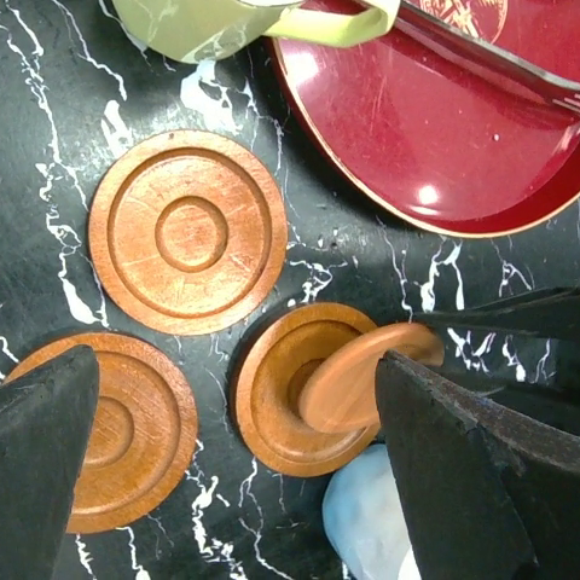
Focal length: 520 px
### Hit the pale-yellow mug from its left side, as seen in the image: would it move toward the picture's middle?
Yes.

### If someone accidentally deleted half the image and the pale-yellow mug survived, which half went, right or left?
Right.

